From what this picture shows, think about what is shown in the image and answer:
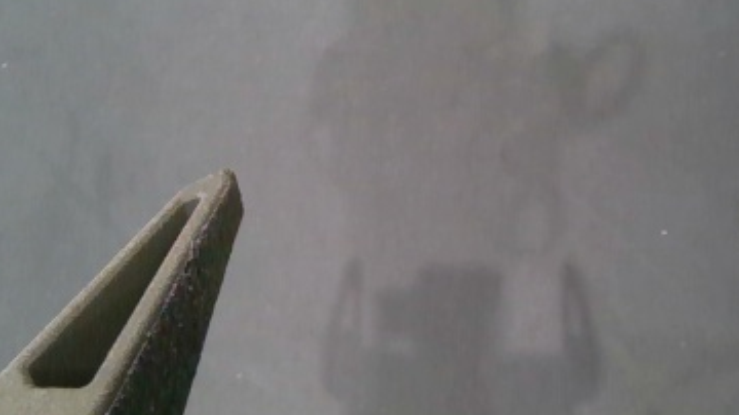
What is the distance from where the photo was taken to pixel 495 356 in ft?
1.048

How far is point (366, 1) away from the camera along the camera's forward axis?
335 millimetres

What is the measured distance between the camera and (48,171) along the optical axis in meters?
0.352

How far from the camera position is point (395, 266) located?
32.8cm

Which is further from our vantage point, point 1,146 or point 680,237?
point 1,146

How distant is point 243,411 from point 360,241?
102 millimetres

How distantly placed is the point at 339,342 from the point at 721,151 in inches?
8.21

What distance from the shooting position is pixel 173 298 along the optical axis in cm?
9.8

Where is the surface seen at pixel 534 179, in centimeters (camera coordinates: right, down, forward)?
(8.1, -1.4, 32.1)

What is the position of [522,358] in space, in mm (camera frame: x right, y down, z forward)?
(75, 73, 317)

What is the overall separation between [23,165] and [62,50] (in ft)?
0.201

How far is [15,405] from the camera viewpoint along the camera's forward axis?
3.04 inches

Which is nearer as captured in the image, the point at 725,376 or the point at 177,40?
the point at 725,376

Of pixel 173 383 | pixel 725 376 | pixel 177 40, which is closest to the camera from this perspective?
pixel 173 383

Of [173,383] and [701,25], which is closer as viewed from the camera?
[173,383]

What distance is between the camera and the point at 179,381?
99 millimetres

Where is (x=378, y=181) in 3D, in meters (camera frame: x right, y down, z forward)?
(0.005, -0.013, 0.331)

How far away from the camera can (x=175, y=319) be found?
0.098m

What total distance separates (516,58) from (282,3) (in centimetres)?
12.0

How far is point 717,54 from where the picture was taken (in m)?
0.310

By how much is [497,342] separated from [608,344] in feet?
0.176

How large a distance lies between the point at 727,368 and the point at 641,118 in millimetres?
128

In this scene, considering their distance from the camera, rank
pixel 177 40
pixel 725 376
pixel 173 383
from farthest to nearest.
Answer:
pixel 177 40 → pixel 725 376 → pixel 173 383
